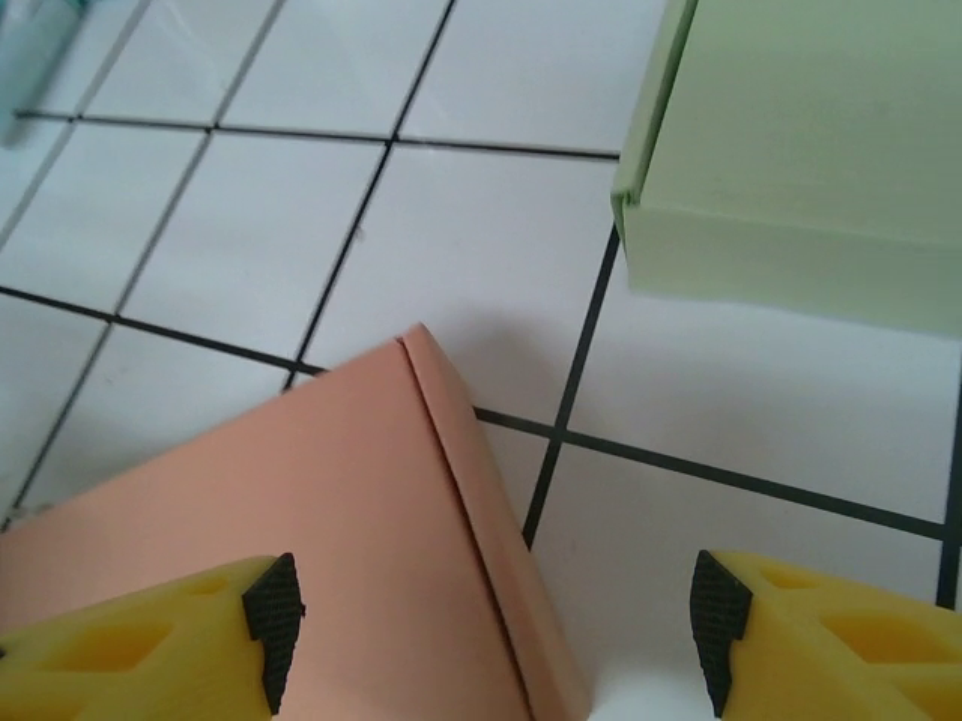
(1) From where the fingers are now, what move reaches the green box at x=812, y=165? Give all three directions. Give it in meters.
Solution: 0.077 metres right; 0.053 metres up; 0.080 metres forward
(2) Check the distance from my fingertips to the pink lid at x=301, y=512. Give it in meters.
Solution: 0.074 metres
